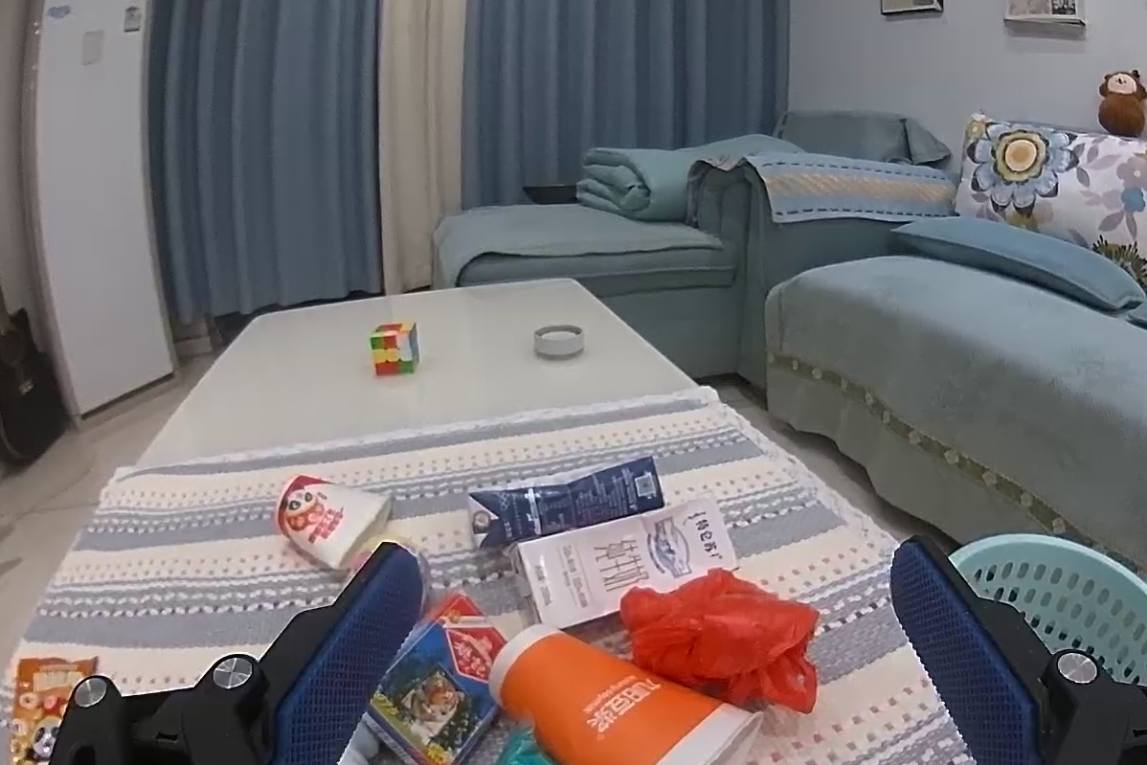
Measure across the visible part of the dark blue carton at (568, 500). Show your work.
True span ~ 13.1 cm
Endpoints: (471, 523), (659, 480)
Apparent span = sqrt((659 - 471)**2 + (523 - 480)**2) = 193 px
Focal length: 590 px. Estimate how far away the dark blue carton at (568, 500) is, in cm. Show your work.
Distance from the camera = focal length * true span / apparent span = 590 * 13.1 / 193 = 40.0 cm
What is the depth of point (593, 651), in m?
0.268
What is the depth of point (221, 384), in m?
0.685
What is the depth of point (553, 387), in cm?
70.2
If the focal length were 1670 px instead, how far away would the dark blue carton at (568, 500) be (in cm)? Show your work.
Distance from the camera = focal length * true span / apparent span = 1670 * 13.1 / 193 = 113.4 cm
